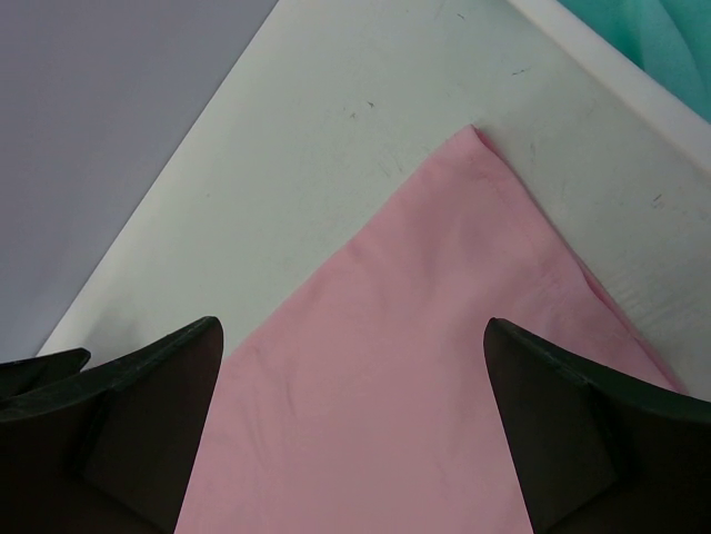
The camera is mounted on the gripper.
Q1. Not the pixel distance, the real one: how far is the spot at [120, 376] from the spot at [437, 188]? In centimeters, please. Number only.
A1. 21.7

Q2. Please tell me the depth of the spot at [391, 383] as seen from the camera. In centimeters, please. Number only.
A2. 27.1

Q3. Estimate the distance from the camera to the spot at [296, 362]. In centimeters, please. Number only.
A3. 32.4

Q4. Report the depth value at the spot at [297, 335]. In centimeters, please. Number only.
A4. 32.6

